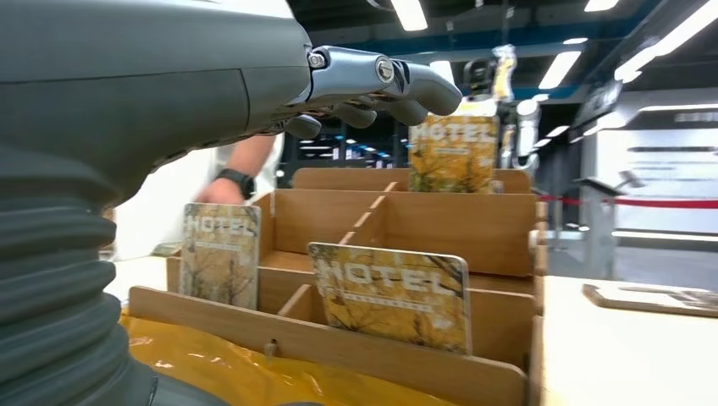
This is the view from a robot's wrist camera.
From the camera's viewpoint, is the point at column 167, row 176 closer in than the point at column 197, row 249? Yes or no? No.
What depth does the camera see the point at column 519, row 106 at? About 68.9 in.
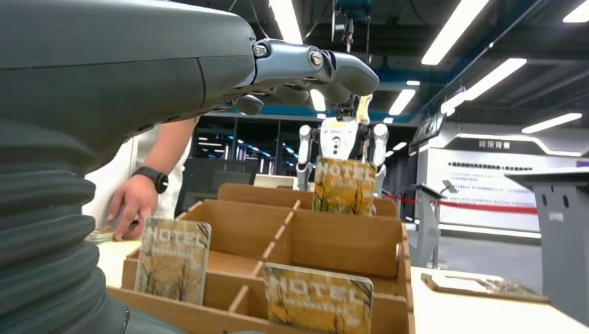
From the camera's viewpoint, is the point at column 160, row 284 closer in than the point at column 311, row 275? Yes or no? No.
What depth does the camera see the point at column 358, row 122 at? About 78.3 in.
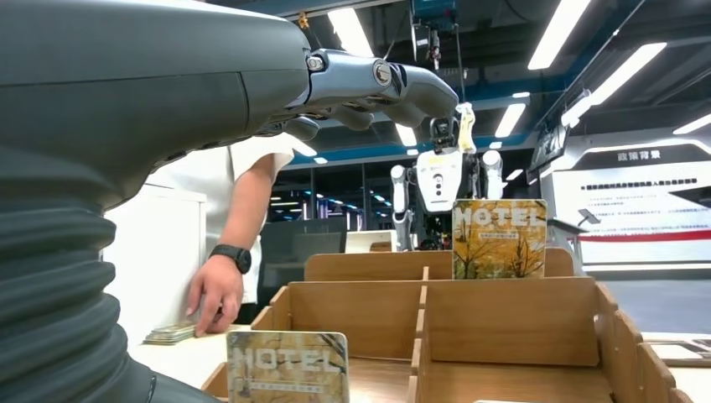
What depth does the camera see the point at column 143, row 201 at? About 21.2 in.
